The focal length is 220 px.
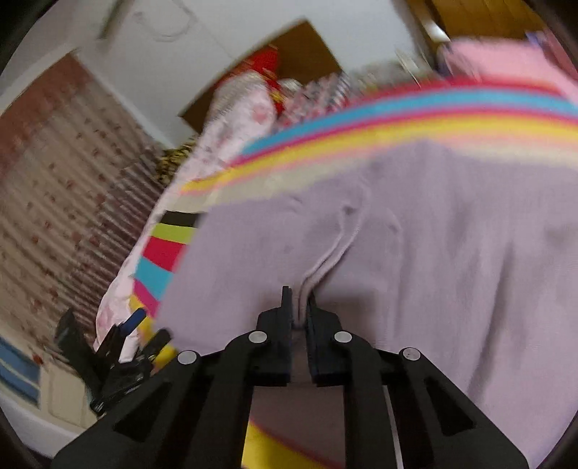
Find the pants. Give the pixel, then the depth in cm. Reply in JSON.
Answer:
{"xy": [415, 253], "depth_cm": 15.0}

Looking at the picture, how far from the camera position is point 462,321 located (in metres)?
0.10

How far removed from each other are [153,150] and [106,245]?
111.7 centimetres

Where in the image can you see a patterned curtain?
(54,198)

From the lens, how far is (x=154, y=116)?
1810 millimetres

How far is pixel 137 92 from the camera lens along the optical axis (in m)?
1.52

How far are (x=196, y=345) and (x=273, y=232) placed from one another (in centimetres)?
14.2

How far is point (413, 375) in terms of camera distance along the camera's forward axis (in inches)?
2.21

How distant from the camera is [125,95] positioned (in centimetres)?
154.1

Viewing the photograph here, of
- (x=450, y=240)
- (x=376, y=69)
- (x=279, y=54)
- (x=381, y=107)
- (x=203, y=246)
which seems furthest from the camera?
(x=279, y=54)

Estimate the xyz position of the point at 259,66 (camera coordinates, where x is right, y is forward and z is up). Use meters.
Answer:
(-0.183, 1.061, 1.052)

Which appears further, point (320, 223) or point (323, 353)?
point (320, 223)

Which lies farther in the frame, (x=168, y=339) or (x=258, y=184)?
(x=258, y=184)

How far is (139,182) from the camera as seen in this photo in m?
1.82

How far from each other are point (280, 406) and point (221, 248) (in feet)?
0.60

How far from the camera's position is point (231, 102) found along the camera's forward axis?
1.14m

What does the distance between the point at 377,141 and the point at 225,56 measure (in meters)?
1.65

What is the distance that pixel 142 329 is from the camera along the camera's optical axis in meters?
0.37

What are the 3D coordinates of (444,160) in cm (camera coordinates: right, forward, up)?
(15.1, 17.0, 7.6)
